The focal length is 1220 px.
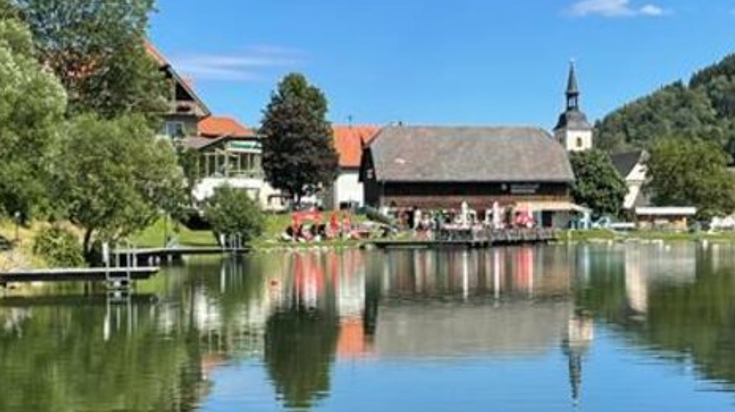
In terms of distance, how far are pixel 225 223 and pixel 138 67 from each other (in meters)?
13.8

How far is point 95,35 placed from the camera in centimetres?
6680

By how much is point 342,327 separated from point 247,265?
107 feet

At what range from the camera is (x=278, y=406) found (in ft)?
63.1

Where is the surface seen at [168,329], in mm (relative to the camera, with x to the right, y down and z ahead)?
(-4989, 3124, 31095)

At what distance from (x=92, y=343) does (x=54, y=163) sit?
2499 centimetres

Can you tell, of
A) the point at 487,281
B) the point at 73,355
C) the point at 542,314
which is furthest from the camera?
the point at 487,281

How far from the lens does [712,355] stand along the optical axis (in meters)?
24.1

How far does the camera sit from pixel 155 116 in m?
72.4

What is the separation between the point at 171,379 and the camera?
22146mm

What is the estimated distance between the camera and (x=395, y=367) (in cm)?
2399

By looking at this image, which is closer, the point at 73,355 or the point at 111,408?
the point at 111,408

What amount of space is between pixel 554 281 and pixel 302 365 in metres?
28.8

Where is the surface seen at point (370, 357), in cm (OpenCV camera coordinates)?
(7, 318, 2542)

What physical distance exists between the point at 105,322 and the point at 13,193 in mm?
19127

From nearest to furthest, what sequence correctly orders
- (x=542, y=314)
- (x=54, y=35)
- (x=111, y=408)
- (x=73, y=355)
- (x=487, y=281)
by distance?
(x=111, y=408)
(x=73, y=355)
(x=542, y=314)
(x=487, y=281)
(x=54, y=35)

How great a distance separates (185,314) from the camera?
35.1 m

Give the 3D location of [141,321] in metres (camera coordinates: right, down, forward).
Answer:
(-6.03, 3.12, 33.20)

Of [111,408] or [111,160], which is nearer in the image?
[111,408]

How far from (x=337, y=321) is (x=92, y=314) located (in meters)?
7.08

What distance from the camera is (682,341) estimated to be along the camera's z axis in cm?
2683

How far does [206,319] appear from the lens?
3365cm

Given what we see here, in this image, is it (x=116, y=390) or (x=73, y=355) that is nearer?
(x=116, y=390)
